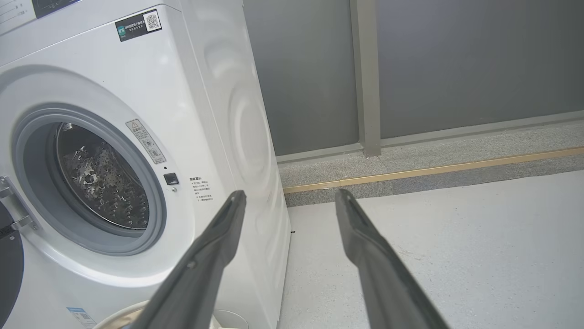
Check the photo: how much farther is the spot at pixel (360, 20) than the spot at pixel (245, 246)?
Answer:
60.3 cm
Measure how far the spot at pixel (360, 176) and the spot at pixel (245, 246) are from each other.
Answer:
80.8 cm
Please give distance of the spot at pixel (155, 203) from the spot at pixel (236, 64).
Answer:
37.8 cm
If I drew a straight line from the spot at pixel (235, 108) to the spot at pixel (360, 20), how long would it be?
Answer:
93.8 cm
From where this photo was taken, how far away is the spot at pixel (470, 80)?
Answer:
123.1 cm
